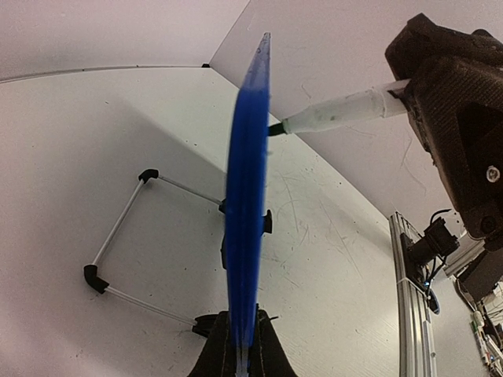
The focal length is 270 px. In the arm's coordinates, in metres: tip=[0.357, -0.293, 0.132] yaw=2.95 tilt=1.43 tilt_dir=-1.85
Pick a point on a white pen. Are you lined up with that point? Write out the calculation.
White pen: pixel (380, 101)
Where the gripper would land if it went straight down: (154, 374)
Offset right in the image ≈ -0.008 m (measured in the arm's xy plane; from this camera angle, the point appears right of the landing spot)
Offset up in the image ≈ 0.020 m
Image right, in the arm's axes = (cos(yaw), sin(yaw)) = (cos(2.95), sin(2.95)) = (-0.982, 0.190)
Image up, in the arm's axes = (-sin(yaw), cos(yaw)) = (-0.190, -0.982)
Move = offset right × image right + offset up × image up = -0.008 × (-0.982, 0.190) + 0.020 × (-0.190, -0.982) = (0.004, -0.021) m
Goal = tip + move = (0.357, -0.293) + (0.004, -0.021) = (0.361, -0.314) m
Distance to move = √(0.004² + (-0.021)²) = 0.021 m
Lined up (within 0.02 m)? 0.021 ≥ 0.02, so no
